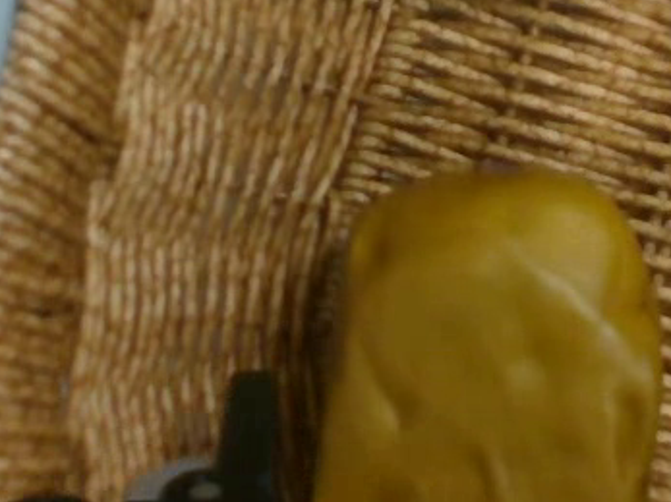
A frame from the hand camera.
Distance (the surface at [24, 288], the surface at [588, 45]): 4.7 in
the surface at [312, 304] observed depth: 8.9 in
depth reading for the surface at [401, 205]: 7.5 in
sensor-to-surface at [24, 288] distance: 6.7 in
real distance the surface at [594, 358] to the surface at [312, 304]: 2.6 in
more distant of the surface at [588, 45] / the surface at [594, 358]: The surface at [588, 45]
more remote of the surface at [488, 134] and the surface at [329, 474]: The surface at [488, 134]
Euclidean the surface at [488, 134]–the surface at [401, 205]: 1.8 in
